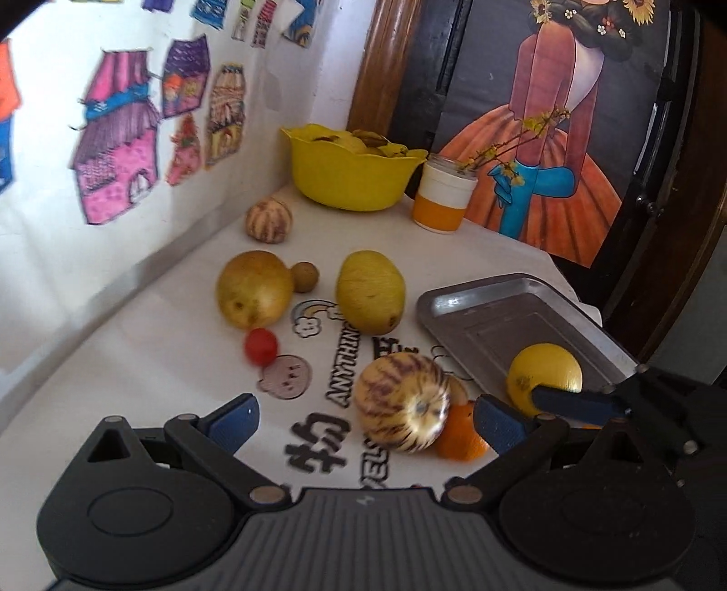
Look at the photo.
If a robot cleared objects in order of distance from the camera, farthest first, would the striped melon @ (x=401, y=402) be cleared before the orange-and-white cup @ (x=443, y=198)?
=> no
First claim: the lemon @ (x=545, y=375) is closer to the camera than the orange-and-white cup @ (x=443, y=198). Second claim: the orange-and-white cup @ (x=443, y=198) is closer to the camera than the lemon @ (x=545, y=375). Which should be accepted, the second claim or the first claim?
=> the first claim
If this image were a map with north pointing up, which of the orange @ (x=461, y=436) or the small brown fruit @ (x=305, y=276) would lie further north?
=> the small brown fruit
